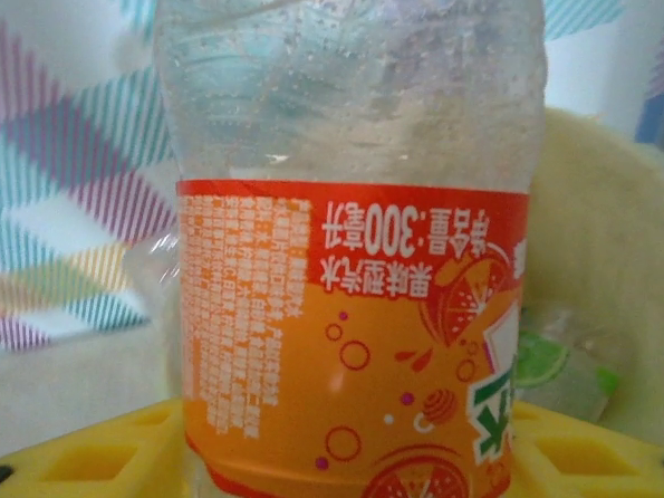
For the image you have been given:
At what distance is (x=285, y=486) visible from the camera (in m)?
0.058

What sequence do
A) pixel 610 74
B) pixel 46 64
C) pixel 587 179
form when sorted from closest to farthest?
pixel 587 179
pixel 46 64
pixel 610 74

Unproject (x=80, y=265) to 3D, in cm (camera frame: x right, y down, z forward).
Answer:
(-31.8, 2.0, 54.6)

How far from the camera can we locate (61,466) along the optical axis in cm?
6.6

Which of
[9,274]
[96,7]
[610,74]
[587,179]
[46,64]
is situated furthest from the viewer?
[9,274]

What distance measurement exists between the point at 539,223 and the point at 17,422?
0.723 meters

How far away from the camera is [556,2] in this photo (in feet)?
1.067

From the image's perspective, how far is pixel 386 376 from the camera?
0.056 metres

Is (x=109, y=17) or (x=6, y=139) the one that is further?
(x=6, y=139)

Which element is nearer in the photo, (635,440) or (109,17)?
(635,440)

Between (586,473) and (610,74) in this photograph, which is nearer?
(586,473)

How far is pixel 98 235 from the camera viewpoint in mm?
504

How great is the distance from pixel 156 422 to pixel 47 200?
0.472 meters

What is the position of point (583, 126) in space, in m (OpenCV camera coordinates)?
(0.132, -0.064, 0.230)

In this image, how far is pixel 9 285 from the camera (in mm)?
572

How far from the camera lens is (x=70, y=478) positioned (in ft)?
0.224

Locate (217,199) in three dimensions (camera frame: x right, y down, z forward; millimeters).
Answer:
(-17, -7, 63)

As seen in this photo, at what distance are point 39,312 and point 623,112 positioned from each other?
762 mm

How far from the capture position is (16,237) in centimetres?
49.9

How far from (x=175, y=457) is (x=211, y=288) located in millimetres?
31

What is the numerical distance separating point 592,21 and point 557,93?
6.1cm

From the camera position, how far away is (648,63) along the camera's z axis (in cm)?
36.8

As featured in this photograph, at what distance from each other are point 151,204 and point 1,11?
206 mm
